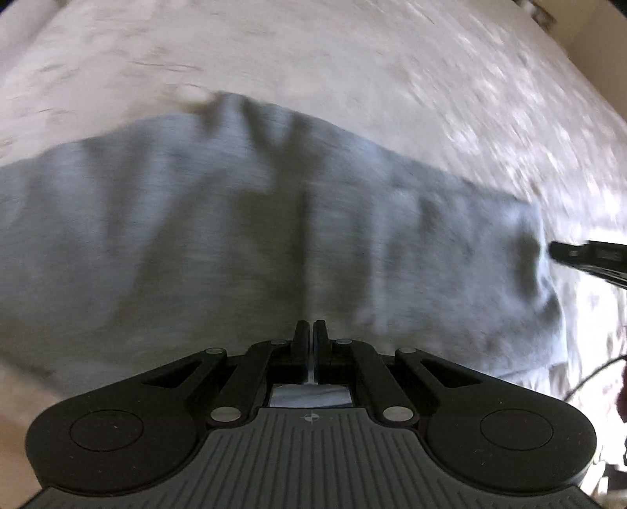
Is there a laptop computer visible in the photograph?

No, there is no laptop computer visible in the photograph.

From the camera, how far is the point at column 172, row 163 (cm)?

Depth: 19.3 cm.

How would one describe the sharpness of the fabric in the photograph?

Slightly blurred.

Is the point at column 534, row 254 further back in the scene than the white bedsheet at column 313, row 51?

no

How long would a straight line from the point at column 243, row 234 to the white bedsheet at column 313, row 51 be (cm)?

About 24.7 cm.

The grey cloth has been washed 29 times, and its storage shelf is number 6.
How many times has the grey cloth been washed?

The grey cloth has been washed 29 times.

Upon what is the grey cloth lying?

The grey cloth is lying on a pale, shiny fabric surface.

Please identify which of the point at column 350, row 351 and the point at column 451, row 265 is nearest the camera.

That would be the point at column 350, row 351.

